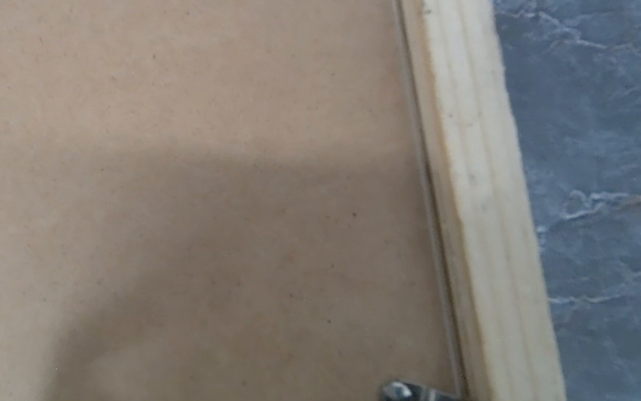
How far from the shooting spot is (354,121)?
0.110 m

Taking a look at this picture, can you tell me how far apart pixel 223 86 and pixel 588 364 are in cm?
10.4

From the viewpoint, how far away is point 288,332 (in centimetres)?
10.7

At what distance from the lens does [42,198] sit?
103mm

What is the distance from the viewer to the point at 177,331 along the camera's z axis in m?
0.105

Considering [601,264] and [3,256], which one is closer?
[3,256]

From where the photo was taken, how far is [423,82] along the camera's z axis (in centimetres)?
10.9

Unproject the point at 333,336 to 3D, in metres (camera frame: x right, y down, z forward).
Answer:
(0.002, 0.029, 0.108)

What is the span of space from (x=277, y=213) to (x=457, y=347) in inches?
1.88

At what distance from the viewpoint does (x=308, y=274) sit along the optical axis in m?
0.108

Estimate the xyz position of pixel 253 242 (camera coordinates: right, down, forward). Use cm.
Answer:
(-1.6, 0.9, 10.7)

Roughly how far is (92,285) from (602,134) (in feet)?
0.414

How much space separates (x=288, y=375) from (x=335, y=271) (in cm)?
2.5

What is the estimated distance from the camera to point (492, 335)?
0.343 ft

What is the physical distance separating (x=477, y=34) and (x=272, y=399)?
89 millimetres

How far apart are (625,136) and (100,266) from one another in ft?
0.420

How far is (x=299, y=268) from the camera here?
10.8 centimetres

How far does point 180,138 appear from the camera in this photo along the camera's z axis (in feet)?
0.350

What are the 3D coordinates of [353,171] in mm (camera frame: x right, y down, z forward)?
(7, -6, 110)
